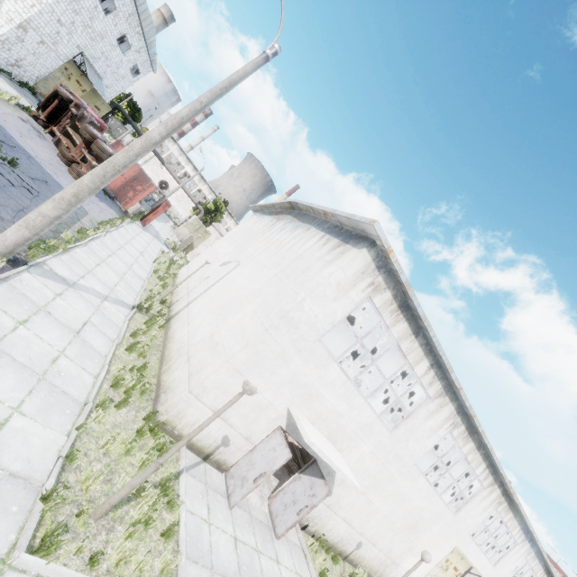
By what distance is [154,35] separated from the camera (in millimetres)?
28219

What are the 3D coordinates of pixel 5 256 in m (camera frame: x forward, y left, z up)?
(7.09, 6.95, 0.79)

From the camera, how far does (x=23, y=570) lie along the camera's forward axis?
3.63m

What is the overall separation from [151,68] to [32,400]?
42194 millimetres

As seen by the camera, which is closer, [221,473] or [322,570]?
[221,473]

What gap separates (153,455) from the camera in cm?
643

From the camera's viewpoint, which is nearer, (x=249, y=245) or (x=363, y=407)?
(x=363, y=407)

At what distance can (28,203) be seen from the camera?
34.0ft

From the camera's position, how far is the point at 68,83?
25125mm

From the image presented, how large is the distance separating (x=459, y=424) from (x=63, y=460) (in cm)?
1360

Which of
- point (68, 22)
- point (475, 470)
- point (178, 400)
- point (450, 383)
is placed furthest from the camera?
point (68, 22)

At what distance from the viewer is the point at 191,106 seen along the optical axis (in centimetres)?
741

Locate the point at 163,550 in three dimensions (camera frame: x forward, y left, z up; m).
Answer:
(5.48, 2.37, -4.97)

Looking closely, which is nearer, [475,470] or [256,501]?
[256,501]

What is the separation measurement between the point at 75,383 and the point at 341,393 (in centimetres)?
738

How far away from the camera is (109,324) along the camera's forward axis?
9.41m

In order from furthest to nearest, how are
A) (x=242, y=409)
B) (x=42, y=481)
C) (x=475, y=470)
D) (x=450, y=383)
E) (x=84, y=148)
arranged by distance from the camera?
(x=84, y=148)
(x=475, y=470)
(x=450, y=383)
(x=242, y=409)
(x=42, y=481)

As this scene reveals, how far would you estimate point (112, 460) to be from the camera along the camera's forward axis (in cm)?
589

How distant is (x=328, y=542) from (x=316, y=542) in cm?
71

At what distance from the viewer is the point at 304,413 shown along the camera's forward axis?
30.7 ft

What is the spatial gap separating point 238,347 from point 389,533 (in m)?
12.0

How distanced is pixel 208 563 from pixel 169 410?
3.40m

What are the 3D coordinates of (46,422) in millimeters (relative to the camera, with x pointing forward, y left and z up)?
(5242, 4399, -2433)
